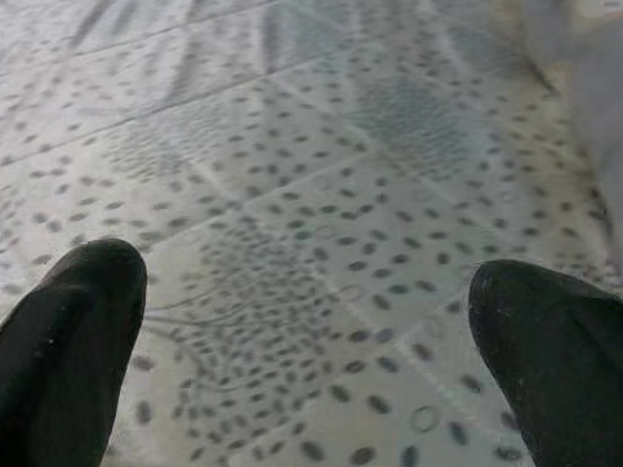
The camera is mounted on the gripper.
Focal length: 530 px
point x=128, y=280 camera depth: 9.3cm
camera-to-point x=174, y=448 distance: 17.6cm
closest between point x=483, y=123 and point x=334, y=21: point x=483, y=123
